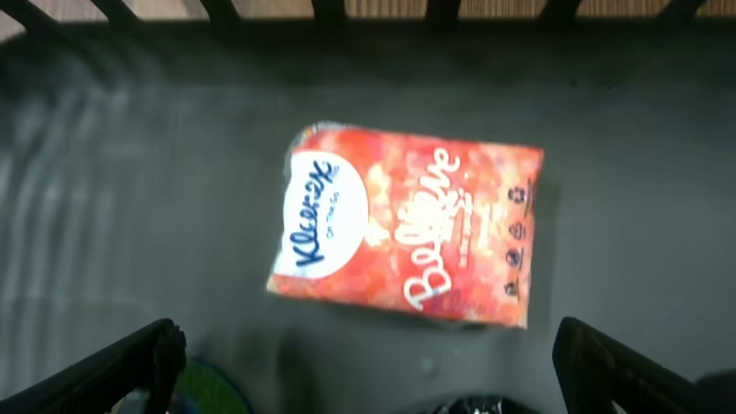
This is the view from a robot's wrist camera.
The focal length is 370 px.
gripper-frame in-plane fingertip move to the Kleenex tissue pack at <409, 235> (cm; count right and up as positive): [1.2, 2.1]
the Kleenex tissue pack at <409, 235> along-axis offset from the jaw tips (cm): 1.7
